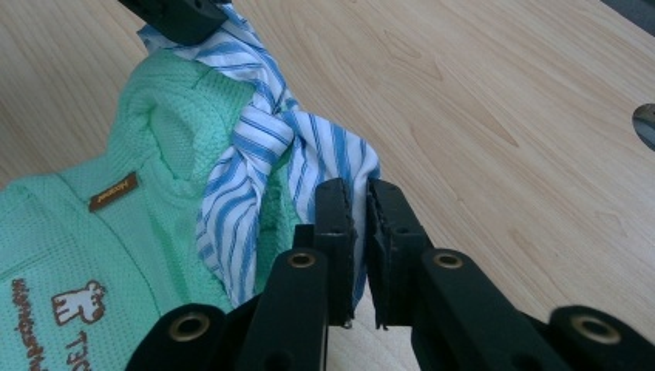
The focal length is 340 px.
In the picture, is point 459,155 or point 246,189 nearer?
point 246,189

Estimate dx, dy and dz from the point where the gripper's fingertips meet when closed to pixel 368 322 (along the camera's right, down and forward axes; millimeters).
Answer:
(13, 66, 65)

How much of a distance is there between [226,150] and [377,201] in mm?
54

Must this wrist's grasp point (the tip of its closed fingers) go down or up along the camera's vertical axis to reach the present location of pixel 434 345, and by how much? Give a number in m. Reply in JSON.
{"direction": "down", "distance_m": 0.024}

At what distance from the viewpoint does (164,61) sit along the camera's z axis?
0.122 meters

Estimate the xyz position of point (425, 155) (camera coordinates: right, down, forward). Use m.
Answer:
(0.065, -0.020, 0.221)

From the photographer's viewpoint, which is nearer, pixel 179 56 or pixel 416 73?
pixel 179 56

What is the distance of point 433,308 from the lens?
0.062 metres

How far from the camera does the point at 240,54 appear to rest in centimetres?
10.8

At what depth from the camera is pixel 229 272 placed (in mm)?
94

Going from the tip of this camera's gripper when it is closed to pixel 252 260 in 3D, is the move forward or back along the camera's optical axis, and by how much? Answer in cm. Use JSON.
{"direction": "back", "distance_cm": 2.0}

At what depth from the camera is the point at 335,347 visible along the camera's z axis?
6.74 inches

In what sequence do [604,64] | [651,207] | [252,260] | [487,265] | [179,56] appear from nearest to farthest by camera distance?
[252,260], [179,56], [487,265], [651,207], [604,64]

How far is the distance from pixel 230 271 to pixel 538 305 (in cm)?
17.8

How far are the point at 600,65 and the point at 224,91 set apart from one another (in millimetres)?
300

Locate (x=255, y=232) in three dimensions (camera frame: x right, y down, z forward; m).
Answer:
(-0.020, 0.013, 0.093)

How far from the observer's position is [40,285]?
0.172 m

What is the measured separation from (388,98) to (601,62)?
0.598 ft

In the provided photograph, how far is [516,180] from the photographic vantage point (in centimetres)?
21.8

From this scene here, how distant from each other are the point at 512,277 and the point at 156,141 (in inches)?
7.80

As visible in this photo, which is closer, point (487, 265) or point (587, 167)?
point (487, 265)

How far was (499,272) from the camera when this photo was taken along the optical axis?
19.3cm

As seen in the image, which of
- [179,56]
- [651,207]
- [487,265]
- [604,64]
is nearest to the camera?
[179,56]

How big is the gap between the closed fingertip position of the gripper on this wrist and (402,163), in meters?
0.114

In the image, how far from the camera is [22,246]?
17.9 centimetres

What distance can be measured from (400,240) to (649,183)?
0.830 feet

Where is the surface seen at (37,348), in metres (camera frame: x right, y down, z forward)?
(-0.139, 0.079, 0.161)
